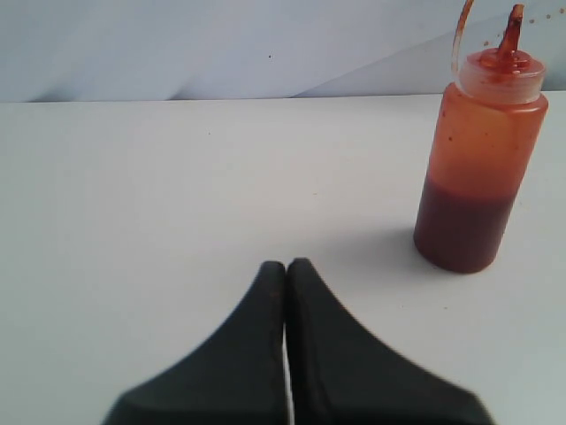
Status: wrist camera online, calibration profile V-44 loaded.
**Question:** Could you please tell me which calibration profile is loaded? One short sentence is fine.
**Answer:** The loaded calibration profile is V-44.

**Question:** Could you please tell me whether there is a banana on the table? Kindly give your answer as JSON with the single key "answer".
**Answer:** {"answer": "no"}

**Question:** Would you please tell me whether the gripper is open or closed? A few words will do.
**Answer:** It looks closed.

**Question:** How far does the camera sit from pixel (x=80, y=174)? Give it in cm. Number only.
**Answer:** 50.8

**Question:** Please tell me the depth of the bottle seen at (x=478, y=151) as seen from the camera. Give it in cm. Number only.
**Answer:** 31.6

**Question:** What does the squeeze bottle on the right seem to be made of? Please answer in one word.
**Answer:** Plastic

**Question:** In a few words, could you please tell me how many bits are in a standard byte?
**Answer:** Eight bits.

